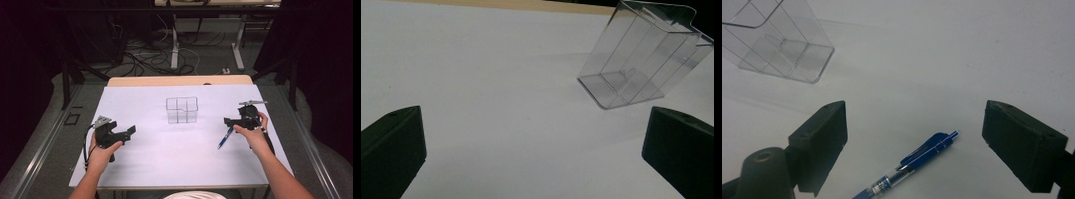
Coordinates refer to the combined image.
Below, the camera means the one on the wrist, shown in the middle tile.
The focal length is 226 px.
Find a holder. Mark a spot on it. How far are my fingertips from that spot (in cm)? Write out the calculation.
Where the fingertips would meet: at (539, 116), depth ≈ 11.2 cm
Holder: at (645, 54), depth ≈ 20.9 cm
Forward = object depth − fingertip depth = 20.9 − 11.2 = 9.7 cm
Right of the fingertips ≈ 10.8 cm
Down from the fingertips ≈ -5.6 cm
Distance = √(forward² + right² + down²) = √(9.7² + 10.8² + (-5.6)²) = 15.6 cm
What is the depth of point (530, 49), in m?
0.313
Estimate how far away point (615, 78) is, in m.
0.243
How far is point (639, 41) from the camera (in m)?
0.211
